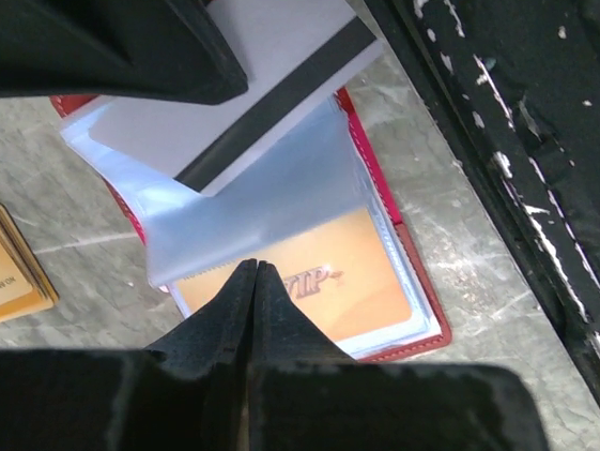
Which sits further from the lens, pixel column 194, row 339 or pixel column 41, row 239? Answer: Pixel column 41, row 239 lies farther out.
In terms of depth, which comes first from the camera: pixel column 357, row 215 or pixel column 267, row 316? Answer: The nearer one is pixel column 267, row 316.
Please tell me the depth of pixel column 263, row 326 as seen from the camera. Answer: The camera is 3.6 in from pixel column 263, row 326.
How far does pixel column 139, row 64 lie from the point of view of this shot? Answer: Looks like 4.6 in.
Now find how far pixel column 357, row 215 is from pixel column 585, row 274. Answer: I'd say 3.4 in.
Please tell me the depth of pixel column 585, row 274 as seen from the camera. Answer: Pixel column 585, row 274 sits about 6.8 in away.
